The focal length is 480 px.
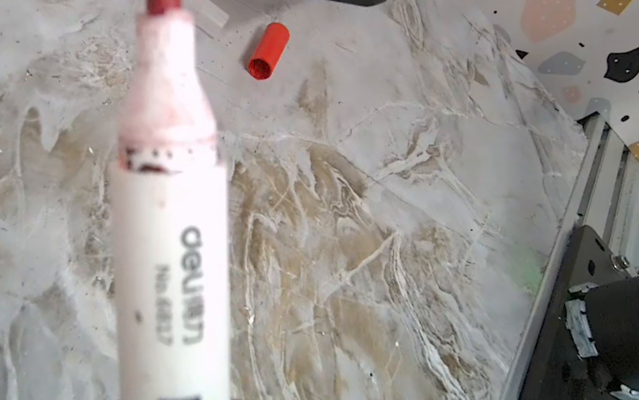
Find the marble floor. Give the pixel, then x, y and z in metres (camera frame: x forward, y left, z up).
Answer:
(339, 138), at (0.327, -0.009, 0.037)

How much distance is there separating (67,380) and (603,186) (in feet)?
1.750

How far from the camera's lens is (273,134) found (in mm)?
287

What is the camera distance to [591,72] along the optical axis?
628 mm

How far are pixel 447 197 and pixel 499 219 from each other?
0.178ft

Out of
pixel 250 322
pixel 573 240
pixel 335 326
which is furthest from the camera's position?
pixel 573 240

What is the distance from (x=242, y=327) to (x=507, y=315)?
0.206 meters

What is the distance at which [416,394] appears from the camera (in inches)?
11.12

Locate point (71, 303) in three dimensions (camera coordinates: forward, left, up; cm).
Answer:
(17.5, 9.6, -3.9)

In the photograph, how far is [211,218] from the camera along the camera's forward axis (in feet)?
0.199

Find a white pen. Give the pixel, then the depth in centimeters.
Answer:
(170, 229), 5.7 centimeters

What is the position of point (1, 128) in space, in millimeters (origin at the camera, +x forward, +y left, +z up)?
(178, 134, 27)

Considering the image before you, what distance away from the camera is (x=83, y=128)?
205 mm

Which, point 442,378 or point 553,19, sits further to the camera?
point 553,19

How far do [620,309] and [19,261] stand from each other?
0.360m

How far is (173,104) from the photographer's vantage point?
2.21 inches

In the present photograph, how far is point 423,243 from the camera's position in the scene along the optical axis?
33.8 cm

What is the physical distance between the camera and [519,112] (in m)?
0.514

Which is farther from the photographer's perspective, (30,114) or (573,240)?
(573,240)
